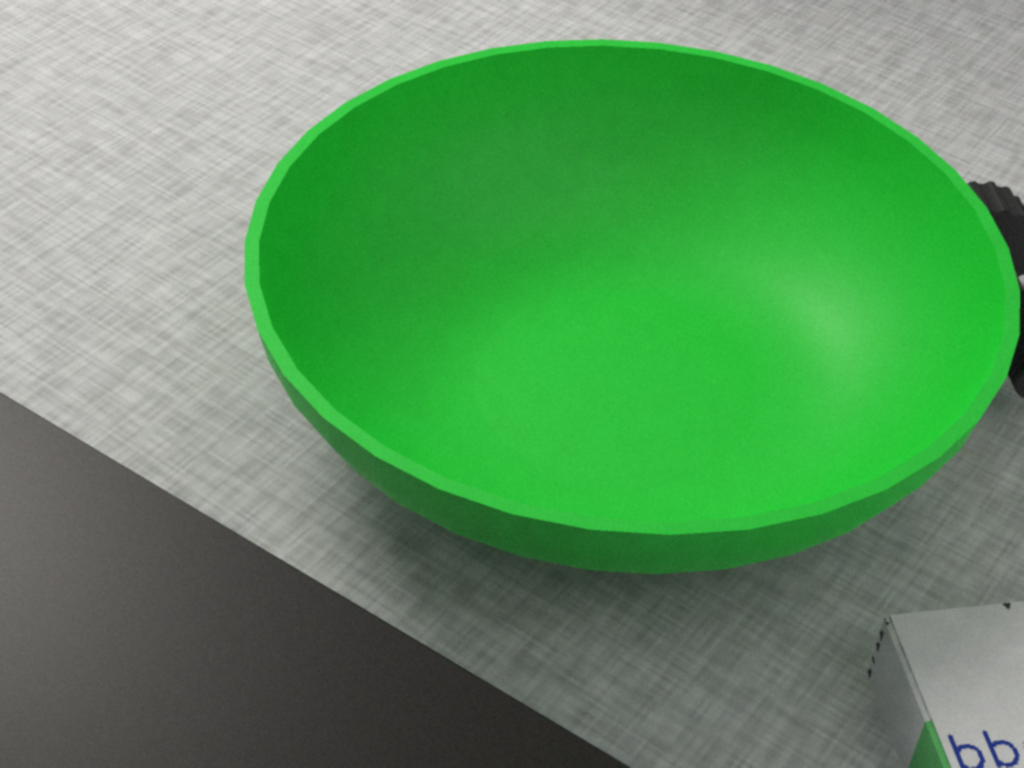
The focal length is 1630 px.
* **spatial distance the bowl located at 630,302 to pixel 678,658 (cm):** 10.3
* **Euclidean distance pixel 475,740 to pixel 922,157 (cm):** 18.8
* **nearer to lens (pixel 22,162 / pixel 922,157):** pixel 922,157
* **depth separation pixel 337,706 to pixel 331,10 (cm):** 23.3
* **depth of the bowl located at 630,302 (cm):** 39.6
* **line length pixel 242,698 to pixel 22,162 (cm):** 22.1
